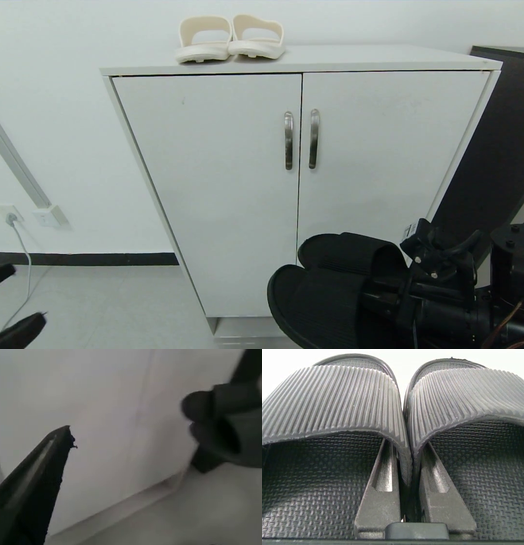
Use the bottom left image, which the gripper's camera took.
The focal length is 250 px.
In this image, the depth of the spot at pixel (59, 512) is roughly 558 millimetres.
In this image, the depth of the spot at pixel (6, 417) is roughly 328 millimetres.
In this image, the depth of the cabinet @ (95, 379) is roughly 362 millimetres.
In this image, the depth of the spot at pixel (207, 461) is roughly 981 millimetres.
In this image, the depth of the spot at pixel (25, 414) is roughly 341 millimetres.
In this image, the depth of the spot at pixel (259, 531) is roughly 877 millimetres.
